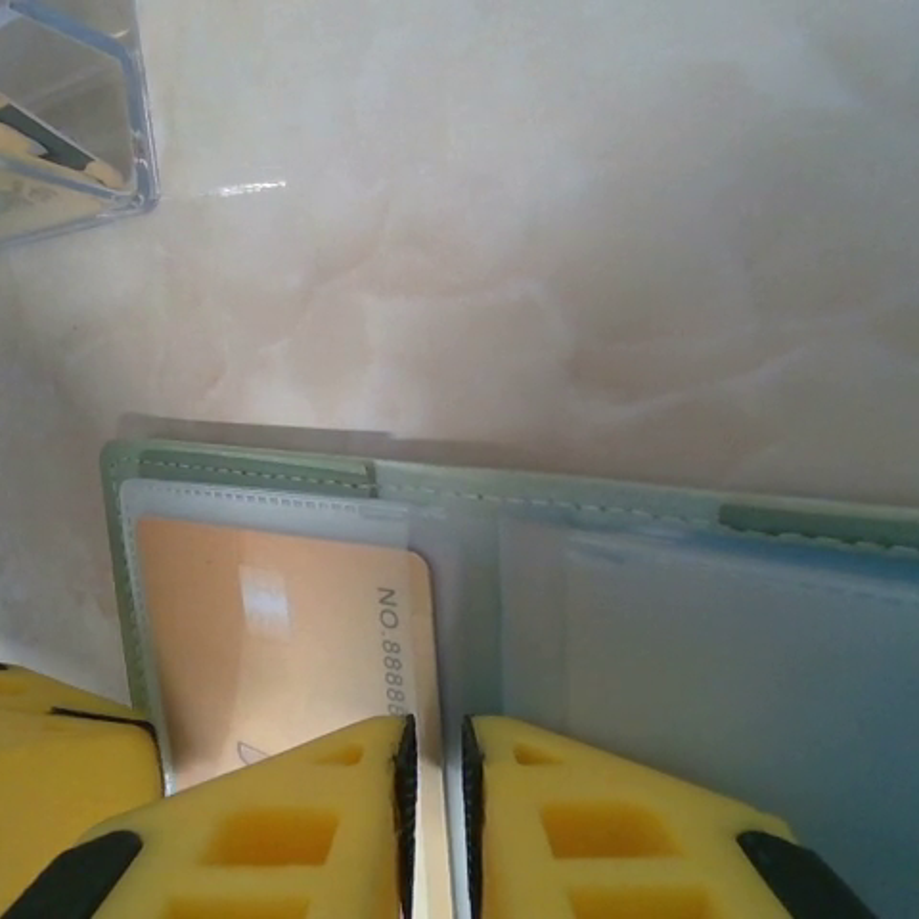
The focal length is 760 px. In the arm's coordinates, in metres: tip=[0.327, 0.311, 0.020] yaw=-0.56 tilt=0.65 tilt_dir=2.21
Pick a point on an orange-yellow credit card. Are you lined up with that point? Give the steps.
Orange-yellow credit card: pixel (286, 640)
Going straight down, the gripper lands at: (447, 747)
Offset right in the image ≈ -0.026 m
Offset up in the image ≈ 0.009 m
Image right, in the arm's axes = (cos(yaw), sin(yaw)) = (cos(-0.56), sin(-0.56)) = (0.847, -0.531)
Image up, in the arm's axes = (-sin(yaw), cos(yaw)) = (0.531, 0.847)
Move = offset right · image right + offset up · image up = -0.026 · (0.847, -0.531) + 0.009 · (0.531, 0.847) = (-0.017, 0.021) m
Goal = tip + move = (0.327, 0.311) + (-0.017, 0.021) = (0.310, 0.332) m
Length of the move = √((-0.017)² + 0.021²) = 0.027 m
Lined up (within 0.02 m)? 0.027 ≥ 0.02, so no
